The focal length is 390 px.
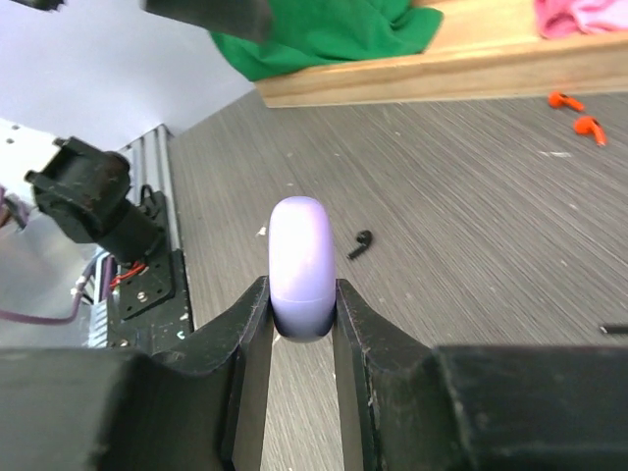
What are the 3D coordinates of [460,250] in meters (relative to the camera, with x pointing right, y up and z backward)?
(0.126, -0.009, -0.318)

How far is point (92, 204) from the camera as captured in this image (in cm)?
37.4

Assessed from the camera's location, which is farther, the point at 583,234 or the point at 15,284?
the point at 15,284

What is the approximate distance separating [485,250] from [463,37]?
326 mm

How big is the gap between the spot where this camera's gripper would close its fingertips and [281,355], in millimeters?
195

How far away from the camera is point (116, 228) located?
423mm

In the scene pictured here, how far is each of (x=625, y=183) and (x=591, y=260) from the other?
7.8 cm

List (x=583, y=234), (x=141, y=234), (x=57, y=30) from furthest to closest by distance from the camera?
(x=57, y=30), (x=141, y=234), (x=583, y=234)

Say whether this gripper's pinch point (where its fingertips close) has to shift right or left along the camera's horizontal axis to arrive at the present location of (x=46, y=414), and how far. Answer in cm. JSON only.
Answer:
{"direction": "left", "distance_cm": 1.9}

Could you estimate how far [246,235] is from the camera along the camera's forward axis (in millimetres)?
434

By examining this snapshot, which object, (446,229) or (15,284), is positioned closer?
(446,229)

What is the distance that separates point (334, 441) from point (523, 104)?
0.361 m

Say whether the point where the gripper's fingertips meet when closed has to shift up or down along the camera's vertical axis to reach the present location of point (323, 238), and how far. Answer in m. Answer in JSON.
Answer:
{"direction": "up", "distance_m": 0.018}

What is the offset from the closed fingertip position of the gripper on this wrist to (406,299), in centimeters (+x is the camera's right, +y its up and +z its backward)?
(8.1, -3.1, -16.2)

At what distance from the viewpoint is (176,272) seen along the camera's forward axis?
0.439 m

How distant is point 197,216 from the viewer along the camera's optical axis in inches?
19.40

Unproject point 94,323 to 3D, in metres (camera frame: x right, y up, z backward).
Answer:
(-0.250, -0.097, -0.446)

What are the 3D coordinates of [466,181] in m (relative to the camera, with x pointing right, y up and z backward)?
(0.147, 0.055, -0.358)

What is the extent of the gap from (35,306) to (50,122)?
0.318 metres

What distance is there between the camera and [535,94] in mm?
384

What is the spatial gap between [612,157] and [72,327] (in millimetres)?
579

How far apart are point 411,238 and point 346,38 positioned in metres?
0.340

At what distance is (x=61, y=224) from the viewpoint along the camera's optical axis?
39.1 cm

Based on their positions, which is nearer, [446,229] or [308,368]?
[308,368]

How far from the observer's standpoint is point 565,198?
1.012ft

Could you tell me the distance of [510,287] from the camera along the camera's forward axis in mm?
284

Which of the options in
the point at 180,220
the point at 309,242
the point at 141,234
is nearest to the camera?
the point at 309,242
